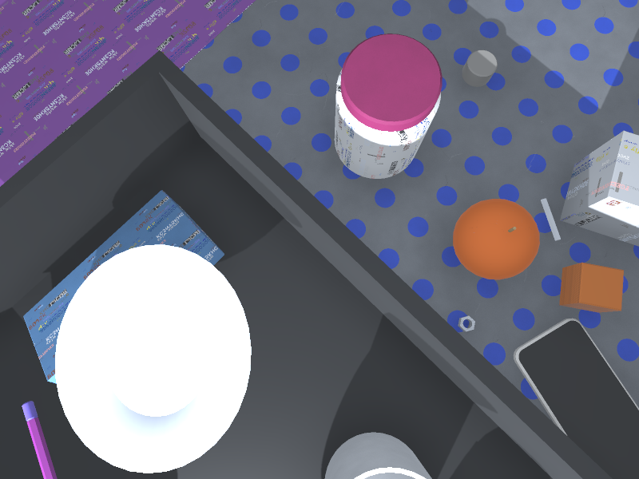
Between the plate near (152, 358) and the nut near (470, 320), which is at greater depth? Tell me briefly. It's the nut.
How far is the cylinder near (479, 68) from where the picture was taken? A rough figure will do. Tell me briefly. Its depth is about 18 in.
If I'm looking through this camera, how far away is pixel (412, 352)? A rough figure will do. Tell me briefly. Depth: 16 in.
How far away from the viewer does pixel (543, 437) sit? A rough figure will do. Tell me briefly. That's 11 in.
Which would the camera see as farther away: pixel (628, 308) or pixel (138, 296)? Tell me briefly. I'd go with pixel (628, 308).
Say whether pixel (394, 436) is located less than 8.4 in from the camera that shot this. Yes or no? no
How much distance separates the camera from pixel (91, 372)? A rough figure will do. Tell me briefly. I'd estimate 14 in.
How far is pixel (412, 352) to pixel (12, 438)? A rough figure will do. Tell me briefly. Just about 15 in.
